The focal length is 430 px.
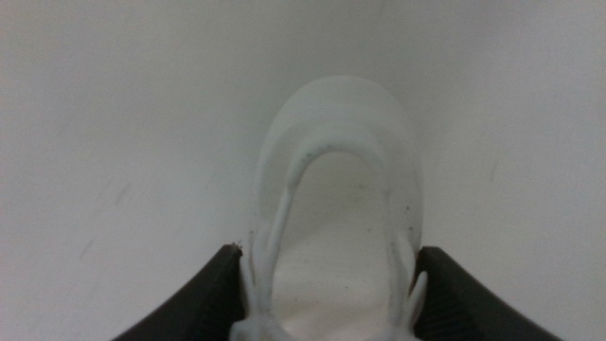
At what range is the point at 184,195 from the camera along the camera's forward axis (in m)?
0.158

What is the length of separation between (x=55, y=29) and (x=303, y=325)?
0.443ft

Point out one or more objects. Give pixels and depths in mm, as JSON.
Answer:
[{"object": "shoe", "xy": [333, 180], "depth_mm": 139}]

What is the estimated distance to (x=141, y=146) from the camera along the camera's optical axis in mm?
157

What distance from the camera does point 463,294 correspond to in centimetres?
9.1

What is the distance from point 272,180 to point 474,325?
0.084 meters

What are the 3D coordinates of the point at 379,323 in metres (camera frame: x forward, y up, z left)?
(0.129, -0.045, -0.025)

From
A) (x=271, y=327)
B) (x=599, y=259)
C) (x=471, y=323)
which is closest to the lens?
(x=471, y=323)

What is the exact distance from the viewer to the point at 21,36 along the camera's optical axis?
0.157 meters

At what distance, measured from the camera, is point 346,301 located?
0.130 meters

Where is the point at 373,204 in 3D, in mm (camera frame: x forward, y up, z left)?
(137, -10, -25)

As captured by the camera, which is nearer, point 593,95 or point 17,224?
point 593,95

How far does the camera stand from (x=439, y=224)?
0.152 metres

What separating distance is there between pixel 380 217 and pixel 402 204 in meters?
0.019

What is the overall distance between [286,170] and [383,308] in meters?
0.054

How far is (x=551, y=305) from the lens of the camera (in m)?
0.154

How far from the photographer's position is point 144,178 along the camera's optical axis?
0.159 metres

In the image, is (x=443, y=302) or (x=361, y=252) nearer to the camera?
(x=443, y=302)
